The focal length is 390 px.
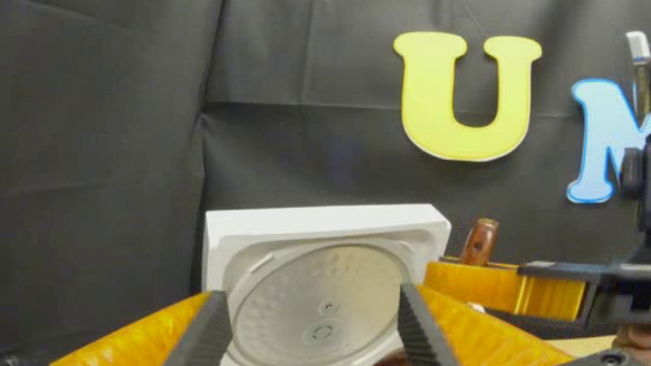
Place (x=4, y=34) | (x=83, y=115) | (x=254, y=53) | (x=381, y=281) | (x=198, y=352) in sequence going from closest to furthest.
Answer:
(x=198, y=352) < (x=381, y=281) < (x=4, y=34) < (x=83, y=115) < (x=254, y=53)

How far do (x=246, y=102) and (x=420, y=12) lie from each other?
53.7 cm

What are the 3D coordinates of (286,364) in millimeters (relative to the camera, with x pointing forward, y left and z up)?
(372, 38, -225)

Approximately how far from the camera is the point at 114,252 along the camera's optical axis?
2.564 ft

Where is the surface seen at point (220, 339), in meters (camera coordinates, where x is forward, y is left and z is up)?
(0.140, 0.041, -0.073)

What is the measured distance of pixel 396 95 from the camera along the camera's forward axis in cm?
90.2

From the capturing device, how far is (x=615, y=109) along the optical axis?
2.436ft

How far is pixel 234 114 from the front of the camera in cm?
98.7

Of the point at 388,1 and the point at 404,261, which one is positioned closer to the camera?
the point at 404,261

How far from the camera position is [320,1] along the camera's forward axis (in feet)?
3.094

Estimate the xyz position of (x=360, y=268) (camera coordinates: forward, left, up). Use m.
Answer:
(0.357, -0.034, -0.093)

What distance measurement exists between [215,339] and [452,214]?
82.7 centimetres

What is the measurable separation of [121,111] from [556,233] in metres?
1.078

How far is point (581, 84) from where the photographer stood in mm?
764

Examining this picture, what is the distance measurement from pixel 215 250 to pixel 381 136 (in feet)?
2.333

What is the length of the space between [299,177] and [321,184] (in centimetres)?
5.8

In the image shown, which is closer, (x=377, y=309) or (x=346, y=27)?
(x=377, y=309)

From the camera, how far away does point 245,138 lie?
0.980m

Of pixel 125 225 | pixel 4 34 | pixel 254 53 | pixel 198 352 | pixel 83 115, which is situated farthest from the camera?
pixel 254 53

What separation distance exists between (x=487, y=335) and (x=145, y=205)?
0.887 meters

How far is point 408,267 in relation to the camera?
1.266ft

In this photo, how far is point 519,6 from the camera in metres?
0.798

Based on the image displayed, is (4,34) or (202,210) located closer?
(4,34)
